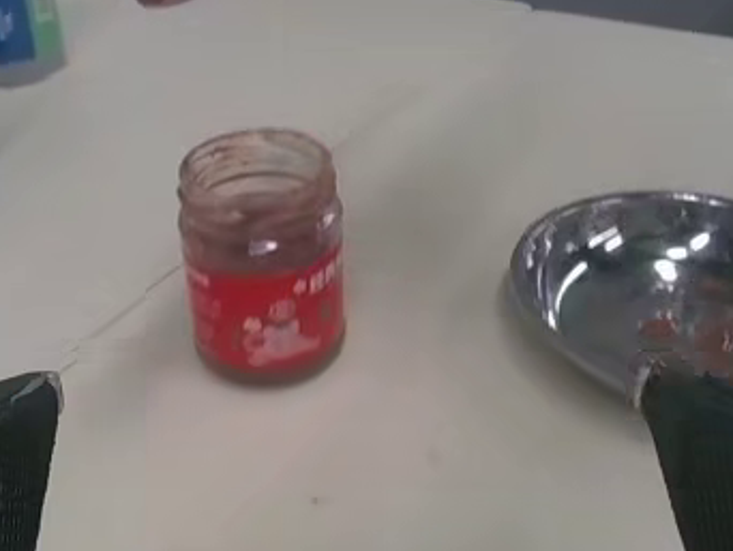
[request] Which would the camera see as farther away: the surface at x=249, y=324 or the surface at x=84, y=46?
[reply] The surface at x=84, y=46
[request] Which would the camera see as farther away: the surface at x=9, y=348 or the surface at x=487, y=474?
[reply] The surface at x=9, y=348
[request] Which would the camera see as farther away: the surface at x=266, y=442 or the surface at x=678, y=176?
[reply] The surface at x=678, y=176
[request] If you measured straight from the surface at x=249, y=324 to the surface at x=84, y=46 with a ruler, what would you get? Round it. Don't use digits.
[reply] Forty centimetres
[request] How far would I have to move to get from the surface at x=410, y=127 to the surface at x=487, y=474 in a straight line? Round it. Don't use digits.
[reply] Twenty-six centimetres
